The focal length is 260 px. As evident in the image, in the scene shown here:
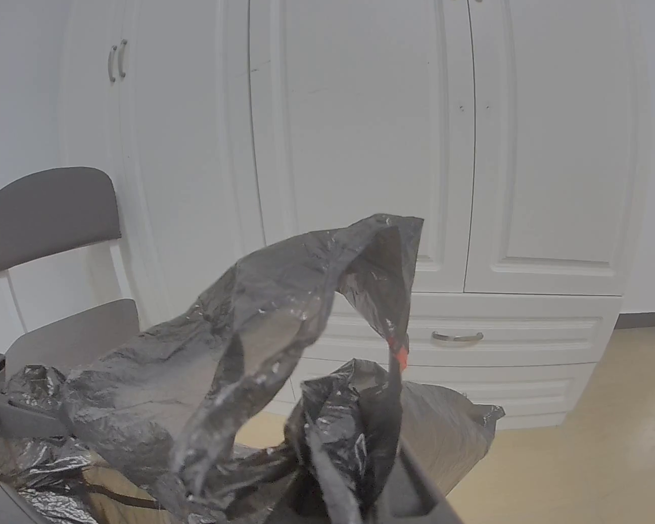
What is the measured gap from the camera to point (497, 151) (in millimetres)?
371

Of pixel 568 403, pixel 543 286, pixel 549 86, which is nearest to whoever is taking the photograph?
pixel 549 86

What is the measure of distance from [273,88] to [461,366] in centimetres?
69.1

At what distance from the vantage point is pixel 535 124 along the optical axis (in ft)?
1.102

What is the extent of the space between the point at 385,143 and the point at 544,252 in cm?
36.3

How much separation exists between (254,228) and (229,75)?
314 millimetres

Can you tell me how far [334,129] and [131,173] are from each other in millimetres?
532

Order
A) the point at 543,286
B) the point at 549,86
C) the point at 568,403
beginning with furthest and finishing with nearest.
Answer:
1. the point at 568,403
2. the point at 543,286
3. the point at 549,86

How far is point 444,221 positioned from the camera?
1.427ft

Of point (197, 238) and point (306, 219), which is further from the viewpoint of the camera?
point (197, 238)

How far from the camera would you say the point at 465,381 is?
1.726 ft

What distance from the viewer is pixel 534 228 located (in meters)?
0.390

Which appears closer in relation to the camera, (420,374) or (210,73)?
(210,73)

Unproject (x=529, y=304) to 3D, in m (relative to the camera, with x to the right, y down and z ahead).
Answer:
(0.407, 0.082, 0.429)

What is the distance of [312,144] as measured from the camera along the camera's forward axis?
45.0cm

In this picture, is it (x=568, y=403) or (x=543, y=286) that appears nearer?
(x=543, y=286)

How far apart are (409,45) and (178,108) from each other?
0.476 metres

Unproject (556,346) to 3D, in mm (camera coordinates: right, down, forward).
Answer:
(511, 184, 436)

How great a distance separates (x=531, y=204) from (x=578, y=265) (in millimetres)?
175

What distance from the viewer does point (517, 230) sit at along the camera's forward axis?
402 millimetres

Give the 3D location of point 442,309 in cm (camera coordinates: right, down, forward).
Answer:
(23.0, 9.4, 48.3)

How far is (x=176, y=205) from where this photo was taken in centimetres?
56.6

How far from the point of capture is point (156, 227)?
0.604m
